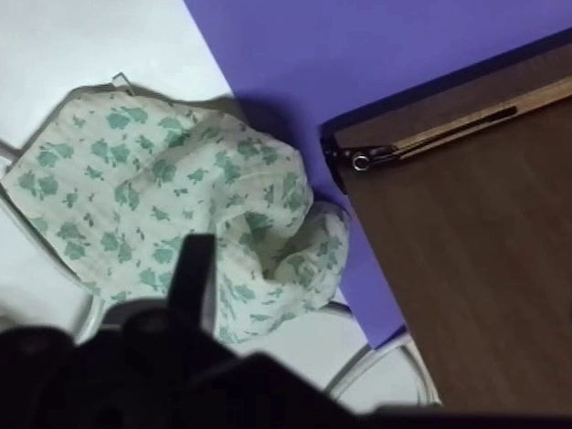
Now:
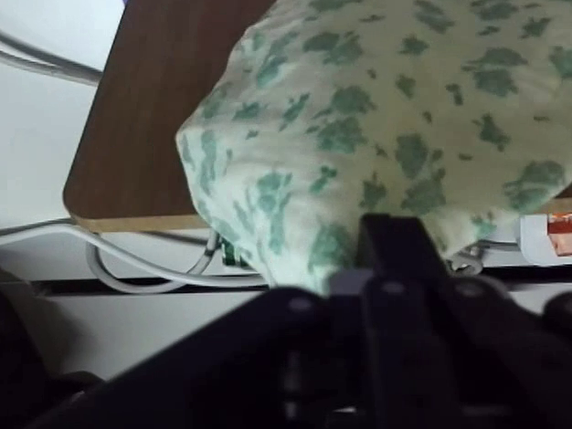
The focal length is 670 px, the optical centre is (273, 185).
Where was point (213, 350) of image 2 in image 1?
on the gripper
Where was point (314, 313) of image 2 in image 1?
on the gripper
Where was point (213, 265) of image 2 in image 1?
hidden
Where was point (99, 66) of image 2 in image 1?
hidden
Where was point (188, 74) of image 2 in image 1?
[506, 327]
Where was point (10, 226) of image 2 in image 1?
out of view
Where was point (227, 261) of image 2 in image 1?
hidden
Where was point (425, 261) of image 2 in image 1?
on the gripper
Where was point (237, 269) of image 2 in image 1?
hidden
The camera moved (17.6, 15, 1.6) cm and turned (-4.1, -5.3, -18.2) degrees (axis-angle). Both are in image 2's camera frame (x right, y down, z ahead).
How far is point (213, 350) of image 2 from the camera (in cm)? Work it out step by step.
Same point in image 1: it moves with the camera, so can't triangulate
Depth by eye: about 10.6 cm
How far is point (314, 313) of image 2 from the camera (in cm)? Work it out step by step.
Same point in image 1: it moves with the camera, so can't triangulate
Depth by eye: about 11.8 cm
